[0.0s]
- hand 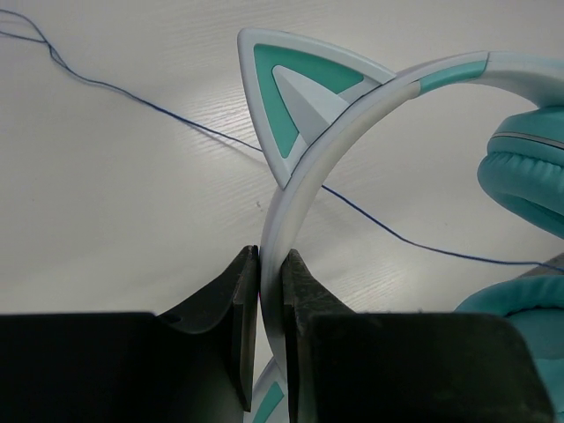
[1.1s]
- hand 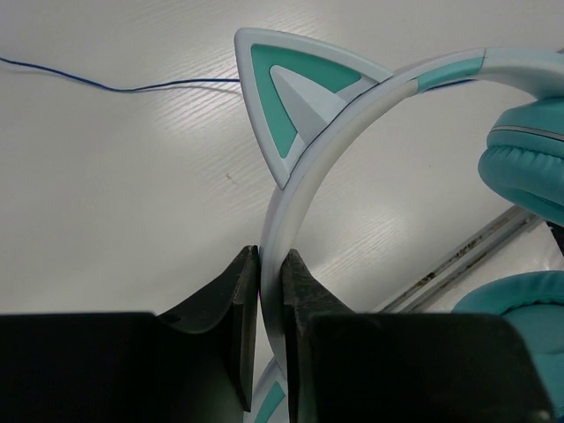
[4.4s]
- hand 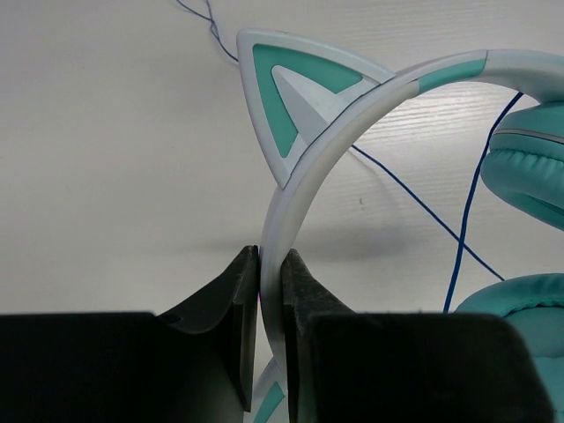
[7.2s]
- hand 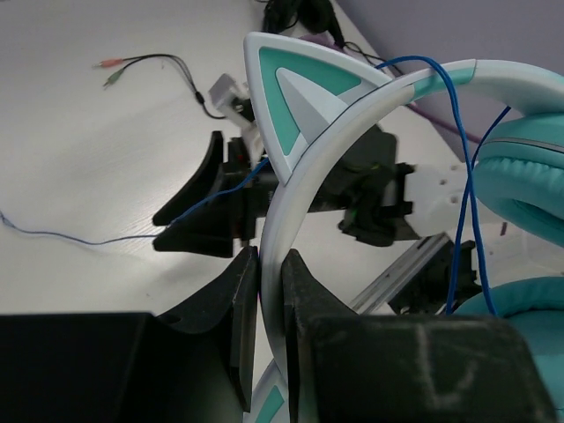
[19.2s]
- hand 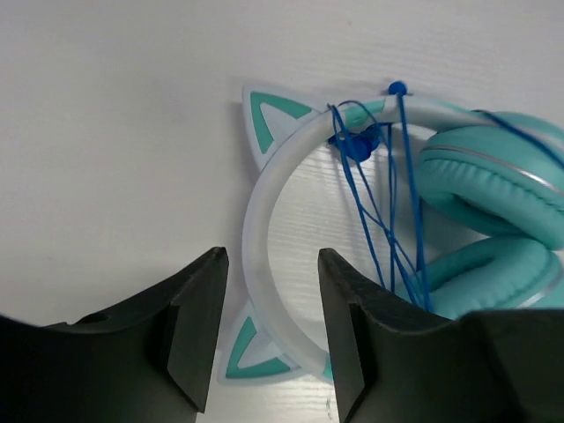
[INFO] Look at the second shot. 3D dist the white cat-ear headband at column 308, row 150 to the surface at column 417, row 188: 11.2 in.
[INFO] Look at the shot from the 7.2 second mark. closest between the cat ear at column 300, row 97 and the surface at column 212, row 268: The cat ear at column 300, row 97.
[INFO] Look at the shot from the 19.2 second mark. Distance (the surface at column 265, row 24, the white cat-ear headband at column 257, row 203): 4.7 in.
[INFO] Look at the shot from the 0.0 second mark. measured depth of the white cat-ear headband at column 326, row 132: 4.4 in.
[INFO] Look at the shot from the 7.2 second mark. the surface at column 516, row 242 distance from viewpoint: 16.3 in.
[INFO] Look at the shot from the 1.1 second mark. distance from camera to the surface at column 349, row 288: 13.7 in.
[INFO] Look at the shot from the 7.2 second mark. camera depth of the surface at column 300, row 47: 4.6 in.
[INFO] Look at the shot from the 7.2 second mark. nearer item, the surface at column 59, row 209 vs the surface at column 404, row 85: The surface at column 404, row 85.
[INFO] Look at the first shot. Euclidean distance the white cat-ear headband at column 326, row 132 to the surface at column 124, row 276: 10.3 in.
